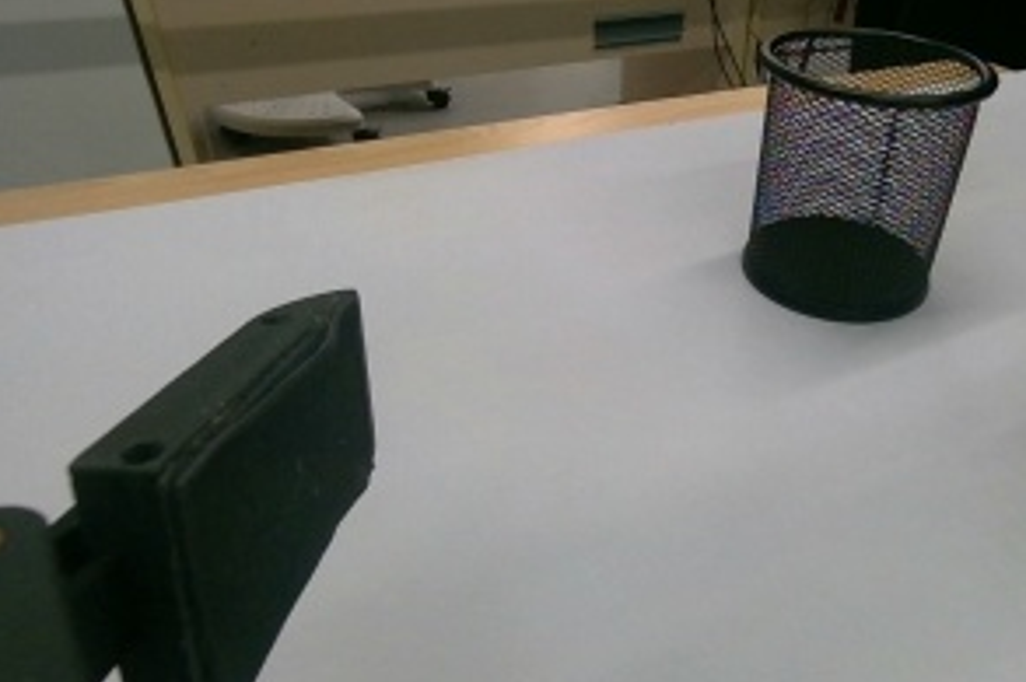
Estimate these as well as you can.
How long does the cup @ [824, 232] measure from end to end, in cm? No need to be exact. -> approx. 13 cm
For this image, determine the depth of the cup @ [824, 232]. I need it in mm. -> approx. 301 mm
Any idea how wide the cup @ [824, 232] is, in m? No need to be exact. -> approx. 0.07 m
